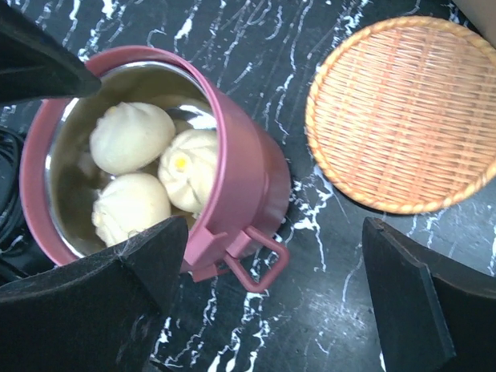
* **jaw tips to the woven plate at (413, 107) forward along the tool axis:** 171 mm
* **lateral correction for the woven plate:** 122 mm right
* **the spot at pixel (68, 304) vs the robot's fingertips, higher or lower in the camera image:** lower
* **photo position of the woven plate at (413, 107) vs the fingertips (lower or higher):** higher
